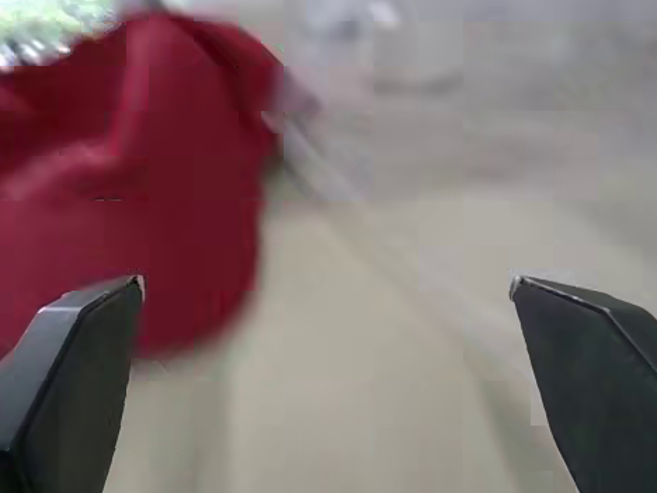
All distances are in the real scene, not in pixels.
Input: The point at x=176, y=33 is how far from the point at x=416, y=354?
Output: The distance is about 7.7 in.
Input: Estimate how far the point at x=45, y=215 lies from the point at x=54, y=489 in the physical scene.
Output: That's roughly 6.6 in.
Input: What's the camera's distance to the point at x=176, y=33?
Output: I'd estimate 10.5 in.
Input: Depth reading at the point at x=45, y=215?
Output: Estimated at 8.0 in.
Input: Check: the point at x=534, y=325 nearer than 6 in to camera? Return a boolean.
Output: True
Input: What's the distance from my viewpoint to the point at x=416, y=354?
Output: About 6.6 in from the camera.
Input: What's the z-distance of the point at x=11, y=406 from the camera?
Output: Maybe 2.3 in.
